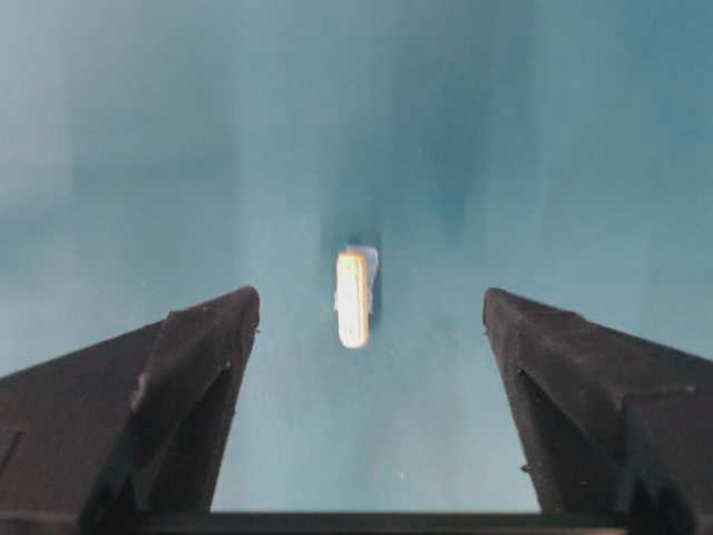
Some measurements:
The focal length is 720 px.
Give me the range from the camera to the rod at (x=353, y=297).
roughly 18.4 centimetres
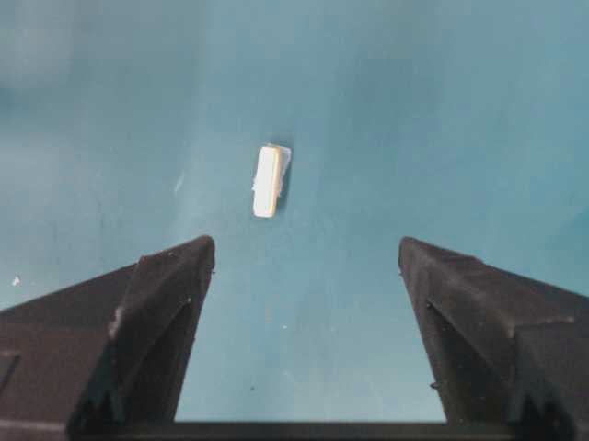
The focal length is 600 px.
Give me the range from the camera to the rod at (x=268, y=180).
roughly 20.4 centimetres
